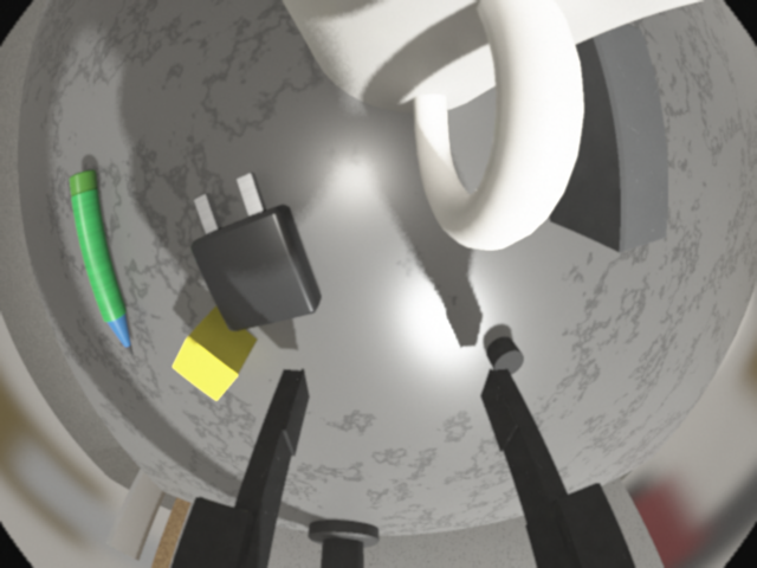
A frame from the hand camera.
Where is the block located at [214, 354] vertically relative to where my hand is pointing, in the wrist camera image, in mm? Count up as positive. 19
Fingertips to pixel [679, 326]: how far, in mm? 267
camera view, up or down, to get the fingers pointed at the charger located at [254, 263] up
